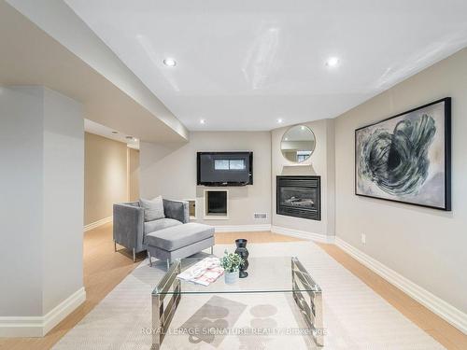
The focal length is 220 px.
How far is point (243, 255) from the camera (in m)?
2.086
